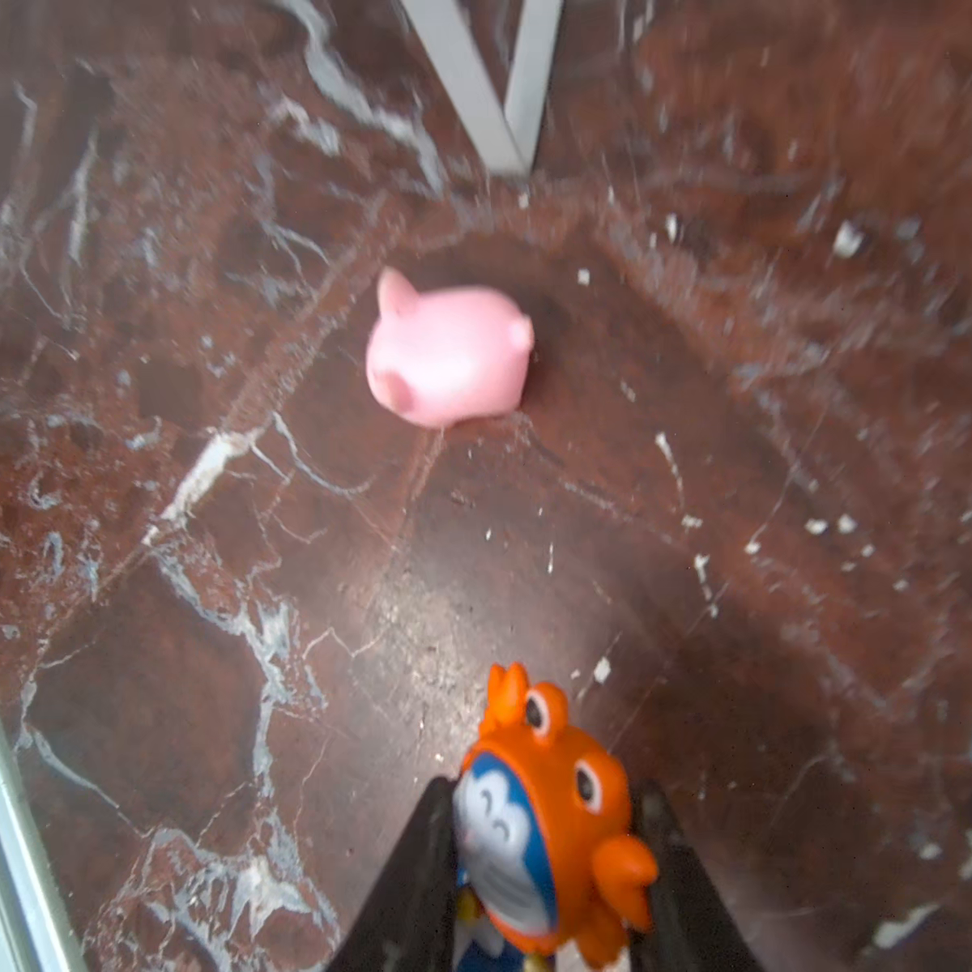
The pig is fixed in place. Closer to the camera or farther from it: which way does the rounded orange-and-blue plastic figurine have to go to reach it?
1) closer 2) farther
2

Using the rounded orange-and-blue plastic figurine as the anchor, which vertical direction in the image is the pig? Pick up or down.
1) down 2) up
2

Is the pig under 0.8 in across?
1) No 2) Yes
1

